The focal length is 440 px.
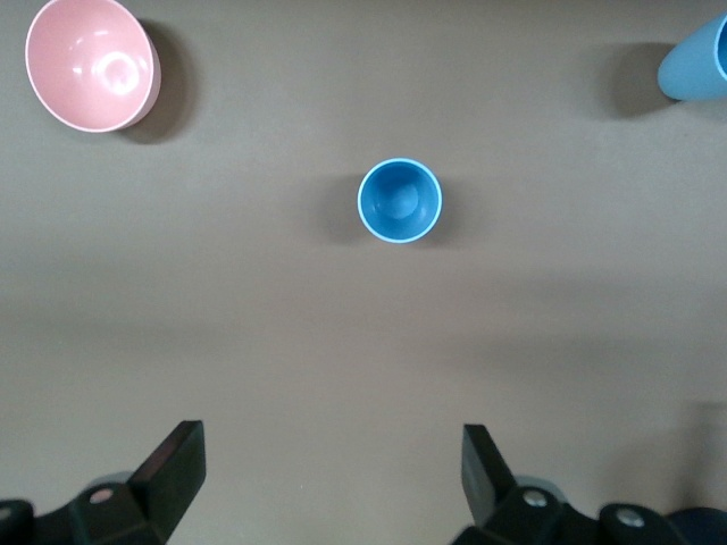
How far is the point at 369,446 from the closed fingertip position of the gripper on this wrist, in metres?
0.452

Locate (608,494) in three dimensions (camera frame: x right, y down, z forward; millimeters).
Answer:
(322, 293, 579)

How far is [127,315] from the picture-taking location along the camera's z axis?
563mm

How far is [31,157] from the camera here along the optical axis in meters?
0.528

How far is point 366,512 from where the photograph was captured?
1.979ft

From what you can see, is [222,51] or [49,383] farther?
[49,383]

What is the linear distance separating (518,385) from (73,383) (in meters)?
0.588

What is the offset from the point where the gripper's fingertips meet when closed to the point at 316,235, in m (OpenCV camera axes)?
(-0.049, -0.106, 0.366)

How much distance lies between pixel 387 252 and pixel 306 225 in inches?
4.07

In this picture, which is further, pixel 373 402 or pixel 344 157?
pixel 373 402

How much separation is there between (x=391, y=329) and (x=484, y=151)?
23.9cm

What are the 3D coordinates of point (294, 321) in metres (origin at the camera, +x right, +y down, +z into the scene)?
(-0.090, 0.060, 0.553)

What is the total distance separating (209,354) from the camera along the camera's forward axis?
56.8 centimetres

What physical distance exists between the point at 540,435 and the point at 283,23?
588mm

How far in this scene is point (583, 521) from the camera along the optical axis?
103 millimetres

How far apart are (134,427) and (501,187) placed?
0.572 m

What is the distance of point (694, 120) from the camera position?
0.483 metres

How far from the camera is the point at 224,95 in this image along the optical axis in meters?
0.502

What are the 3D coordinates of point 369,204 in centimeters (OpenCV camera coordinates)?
(0.4, -7.6, 48.1)

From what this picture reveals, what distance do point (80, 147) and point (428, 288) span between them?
453 millimetres

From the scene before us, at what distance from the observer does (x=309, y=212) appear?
52.5cm

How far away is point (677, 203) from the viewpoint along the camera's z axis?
1.643ft

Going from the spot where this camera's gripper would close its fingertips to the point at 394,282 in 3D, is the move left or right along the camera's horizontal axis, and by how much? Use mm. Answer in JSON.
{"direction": "right", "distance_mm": 45}

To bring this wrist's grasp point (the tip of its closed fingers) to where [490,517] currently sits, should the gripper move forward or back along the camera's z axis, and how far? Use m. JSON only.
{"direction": "back", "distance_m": 0.062}

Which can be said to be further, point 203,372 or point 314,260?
point 203,372
